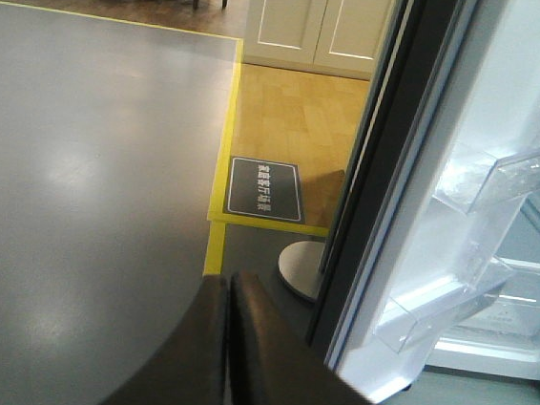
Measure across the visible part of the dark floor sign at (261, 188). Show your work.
Physical size ≈ 28.8 cm
Edges: (228, 184), (299, 194)
Size in pixels = sqrt((299 - 228)^2 + (194 - 184)^2) = 72 px
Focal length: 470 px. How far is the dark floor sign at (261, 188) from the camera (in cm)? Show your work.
Distance = focal length * physical size / size in pixels = 470 * 28.8 / 72 = 188.0 cm
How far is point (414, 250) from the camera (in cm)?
74.6
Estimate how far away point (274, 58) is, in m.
3.334
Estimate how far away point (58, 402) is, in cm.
105.1
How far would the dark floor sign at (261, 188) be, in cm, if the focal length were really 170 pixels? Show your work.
Distance = focal length * physical size / size in pixels = 170 * 28.8 / 72 = 68.0 cm
